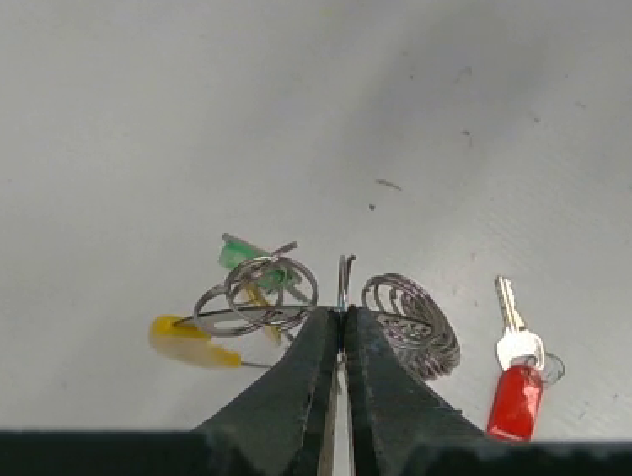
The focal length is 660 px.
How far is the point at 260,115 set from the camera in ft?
1.261

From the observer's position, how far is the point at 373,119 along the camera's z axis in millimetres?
383

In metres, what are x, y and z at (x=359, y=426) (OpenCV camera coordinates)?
(0.006, 0.024, 0.084)

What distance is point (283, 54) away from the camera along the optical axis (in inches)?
15.61

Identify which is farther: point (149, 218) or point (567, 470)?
point (149, 218)

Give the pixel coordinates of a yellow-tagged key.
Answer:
[186,341]

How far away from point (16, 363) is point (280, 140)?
18.2 cm

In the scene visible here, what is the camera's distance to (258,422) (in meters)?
0.083

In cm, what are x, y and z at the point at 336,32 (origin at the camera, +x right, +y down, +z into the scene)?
(1.3, -12.4, 40.1)

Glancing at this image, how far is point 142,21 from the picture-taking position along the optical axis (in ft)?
1.326

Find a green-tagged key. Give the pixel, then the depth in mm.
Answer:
(241, 248), 357 mm

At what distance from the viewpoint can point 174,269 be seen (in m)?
0.357

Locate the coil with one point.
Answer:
(410,321)

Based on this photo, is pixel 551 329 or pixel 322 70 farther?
pixel 322 70

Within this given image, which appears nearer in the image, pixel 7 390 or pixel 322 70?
pixel 7 390

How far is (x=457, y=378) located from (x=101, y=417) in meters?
0.181

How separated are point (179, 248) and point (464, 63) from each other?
0.200 meters

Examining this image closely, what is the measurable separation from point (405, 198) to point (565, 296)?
10.2 centimetres

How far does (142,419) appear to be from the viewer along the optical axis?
334mm

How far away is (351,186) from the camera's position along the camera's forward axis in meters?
0.371
